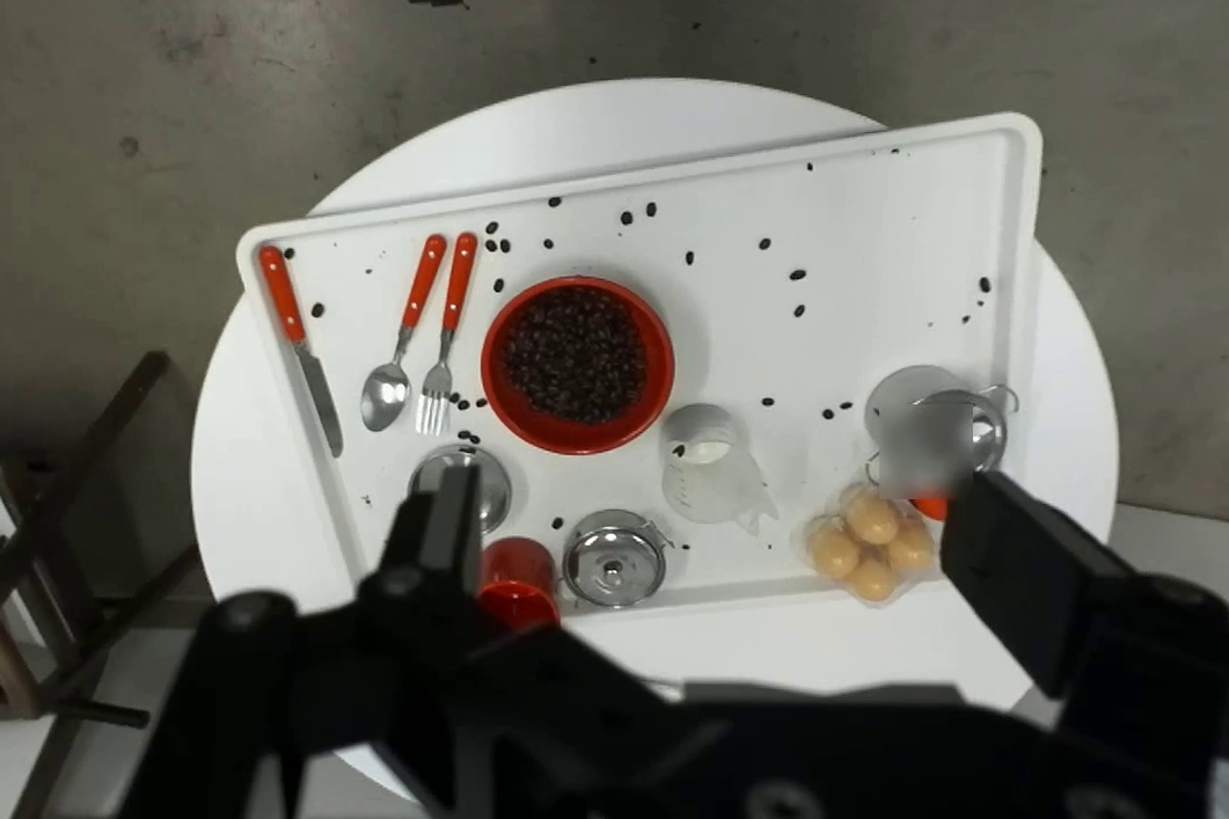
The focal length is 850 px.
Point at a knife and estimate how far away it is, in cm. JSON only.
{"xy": [273, 264], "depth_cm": 74.1}
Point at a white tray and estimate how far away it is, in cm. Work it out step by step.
Position in the image: (891, 209)
Endpoints: (297, 446), (1032, 334)
Span in pixels = √((1032 - 297)² + (446 - 334)²) = 743 px
Physical span ≈ 66.7 cm
Depth = focal length · physical span / span in pixels = 850 · 66.7 / 743 = 76.3 cm
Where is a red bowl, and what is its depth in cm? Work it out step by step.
Position in the image: (567, 438)
Endpoints: (481, 365), (673, 365)
Span in pixels = 673 - 481 = 192 px
Physical span ≈ 16.6 cm
Depth = focal length · physical span / span in pixels = 850 · 16.6 / 192 = 73.5 cm
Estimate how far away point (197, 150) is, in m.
1.53
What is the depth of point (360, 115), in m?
1.49
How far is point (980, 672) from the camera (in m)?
0.93
